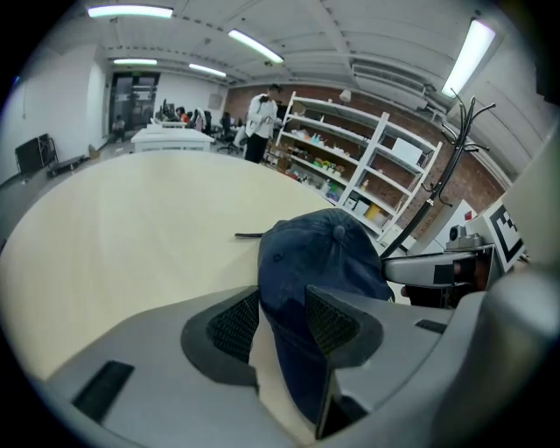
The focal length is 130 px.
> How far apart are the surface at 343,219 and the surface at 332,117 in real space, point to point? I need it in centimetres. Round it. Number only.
353
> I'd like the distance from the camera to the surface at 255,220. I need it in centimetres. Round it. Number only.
27
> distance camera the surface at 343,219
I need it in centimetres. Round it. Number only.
12
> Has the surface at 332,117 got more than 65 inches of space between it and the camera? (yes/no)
Yes.
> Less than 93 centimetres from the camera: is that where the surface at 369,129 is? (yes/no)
No.
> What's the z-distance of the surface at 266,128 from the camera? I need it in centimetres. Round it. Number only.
184
